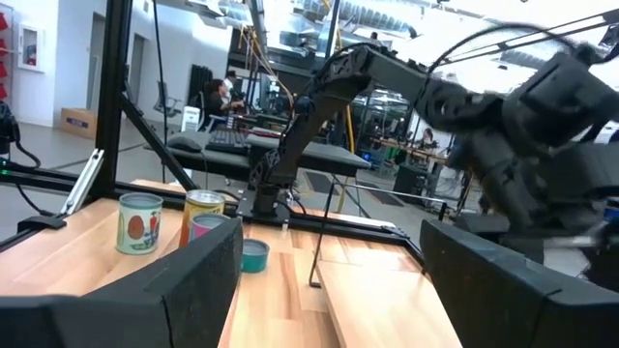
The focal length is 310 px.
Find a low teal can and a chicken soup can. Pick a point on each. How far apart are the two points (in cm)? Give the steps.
Low teal can: at (254, 259), depth ≈ 52.6 cm
Chicken soup can: at (140, 204), depth ≈ 50.1 cm
Offset across the image ≈ 20.3 cm
Depth offset = 52.6 − 50.1 = 2.5 cm
Straight-line distance = √(offset across the image² + depth offset²) = √(20.3² + 2.5²) = 20.5 cm
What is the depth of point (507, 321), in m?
0.068
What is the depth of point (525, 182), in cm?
27.8
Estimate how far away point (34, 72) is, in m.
4.044
